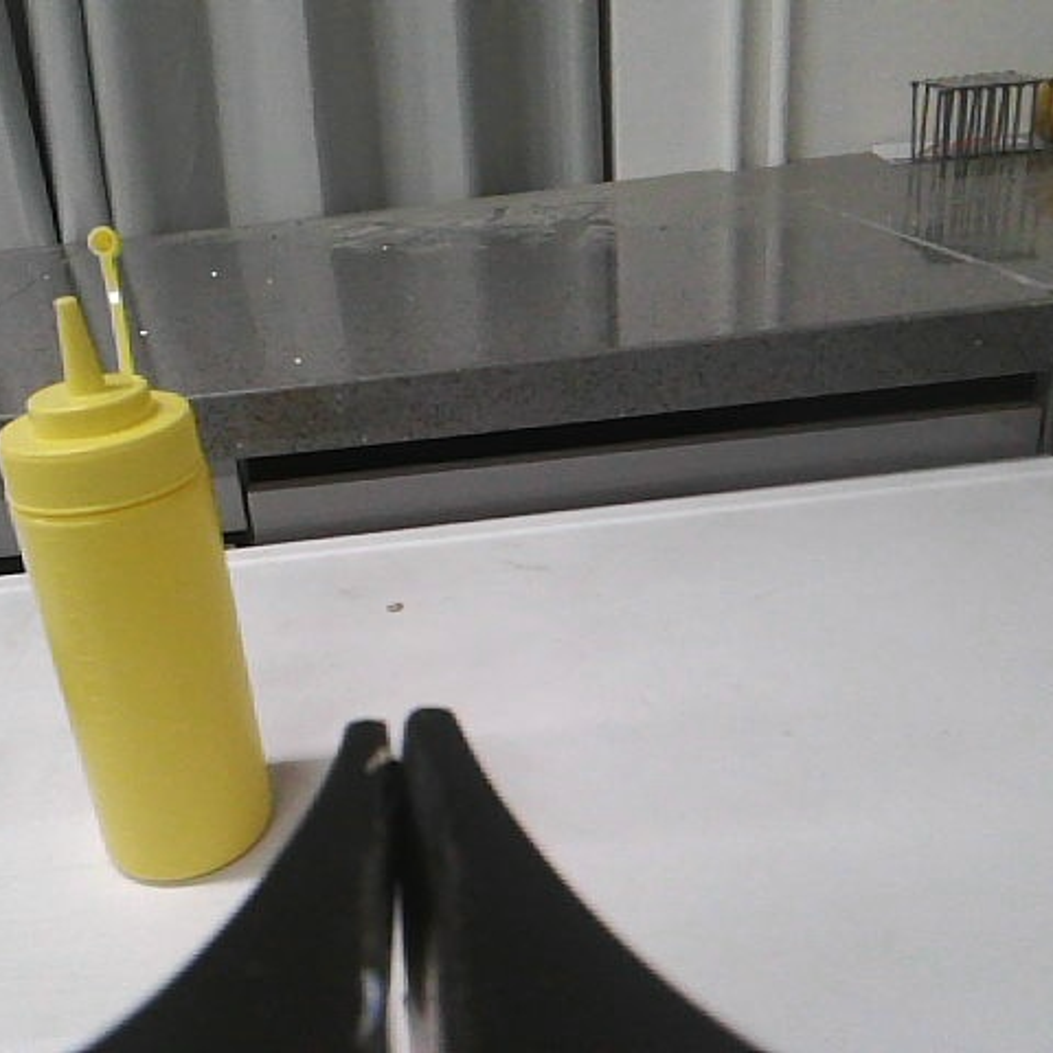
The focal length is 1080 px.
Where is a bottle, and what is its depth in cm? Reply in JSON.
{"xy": [141, 637], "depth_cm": 33.6}
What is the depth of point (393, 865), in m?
0.085
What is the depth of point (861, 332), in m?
0.576
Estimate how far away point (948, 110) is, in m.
0.996
